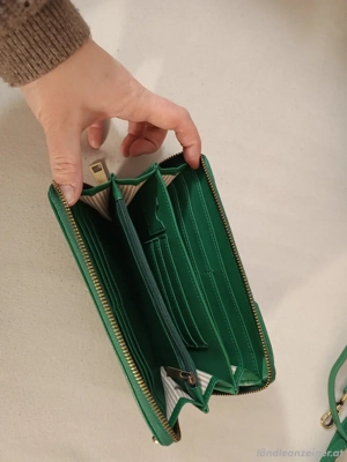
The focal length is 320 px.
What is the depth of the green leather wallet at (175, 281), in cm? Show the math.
Edge pixels: (52, 184), (166, 446)
Physical size ≈ 24.9 cm
Apparent size = √((166 - 52)² + (446 - 184)²) = 286 px
Distance = focal length × physical size / apparent size = 320 × 24.9 / 286 = 27.9 cm
